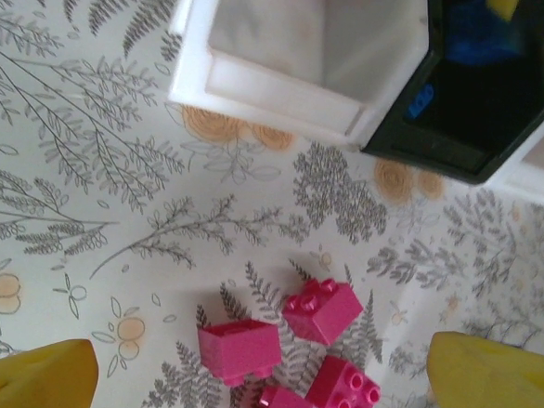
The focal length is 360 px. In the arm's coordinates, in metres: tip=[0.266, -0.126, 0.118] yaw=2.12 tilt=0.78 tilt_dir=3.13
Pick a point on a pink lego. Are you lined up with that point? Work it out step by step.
Pink lego: at (236, 348)
Spot straight below the gripper: (165, 324)
Error right in the image: about 0.026 m
Error up in the image: about -0.010 m
Image right, in the arm's axes = (cos(yaw), sin(yaw)) = (cos(2.12), sin(2.12)) = (-0.522, 0.853)
Image up, in the arm's axes = (-sin(yaw), cos(yaw)) = (-0.853, -0.522)
Move = error right * image right + error up * image up = 0.026 * (-0.522, 0.853) + (-0.010) * (-0.853, -0.522) = (-0.005, 0.027) m
New position = tip + move = (0.266, -0.126) + (-0.005, 0.027) = (0.261, -0.099) m
Length of the move = sqrt((-0.005)^2 + 0.027^2) = 0.027 m
Lined up (within 0.02 m)? 0.027 >= 0.02, so no
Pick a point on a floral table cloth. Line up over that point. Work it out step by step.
Floral table cloth: at (126, 218)
Spot straight below the gripper: (165, 324)
Error right in the image: about -0.021 m
Error up in the image: about 0.053 m
Image right, in the arm's axes = (cos(yaw), sin(yaw)) = (cos(2.12), sin(2.12)) = (-0.522, 0.853)
Image up, in the arm's axes = (-sin(yaw), cos(yaw)) = (-0.853, -0.522)
Move = error right * image right + error up * image up = -0.021 * (-0.522, 0.853) + 0.053 * (-0.853, -0.522) = (-0.034, -0.046) m
New position = tip + move = (0.266, -0.126) + (-0.034, -0.046) = (0.232, -0.172) m
Length of the move = sqrt((-0.034)^2 + (-0.046)^2) = 0.057 m
Lined up before moving (within 0.02 m)? 0.057 >= 0.02, so no
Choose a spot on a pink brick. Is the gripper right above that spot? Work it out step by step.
Pink brick: at (341, 390)
Spot straight below the gripper: (165, 324)
Error right in the image: about 0.097 m
Error up in the image: about -0.041 m
Image right, in the arm's axes = (cos(yaw), sin(yaw)) = (cos(2.12), sin(2.12)) = (-0.522, 0.853)
Image up, in the arm's axes = (-sin(yaw), cos(yaw)) = (-0.853, -0.522)
Move = error right * image right + error up * image up = 0.097 * (-0.522, 0.853) + (-0.041) * (-0.853, -0.522) = (-0.016, 0.104) m
New position = tip + move = (0.266, -0.126) + (-0.016, 0.104) = (0.250, -0.022) m
Length of the move = sqrt((-0.016)^2 + 0.104^2) = 0.105 m
Lined up (within 0.02 m)? 0.105 >= 0.02, so no
